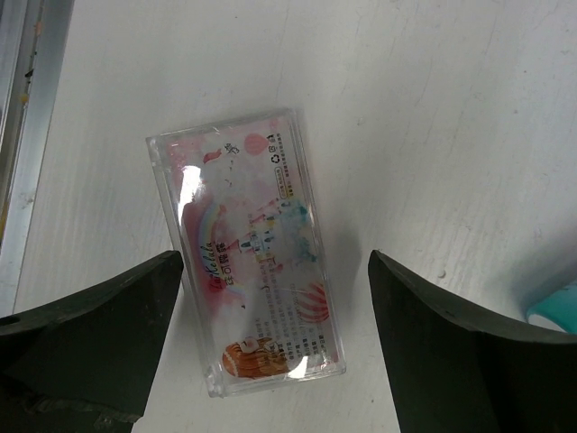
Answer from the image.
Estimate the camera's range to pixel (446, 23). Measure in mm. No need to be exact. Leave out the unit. 149
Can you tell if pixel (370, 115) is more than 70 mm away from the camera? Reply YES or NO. YES
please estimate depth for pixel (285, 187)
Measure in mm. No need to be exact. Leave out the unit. 145
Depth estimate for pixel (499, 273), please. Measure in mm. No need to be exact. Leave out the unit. 160
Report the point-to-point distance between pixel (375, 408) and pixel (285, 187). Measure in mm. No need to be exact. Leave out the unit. 113
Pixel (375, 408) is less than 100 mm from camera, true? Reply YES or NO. NO
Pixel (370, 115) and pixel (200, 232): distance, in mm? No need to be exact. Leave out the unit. 89
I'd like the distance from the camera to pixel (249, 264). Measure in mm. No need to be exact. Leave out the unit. 148
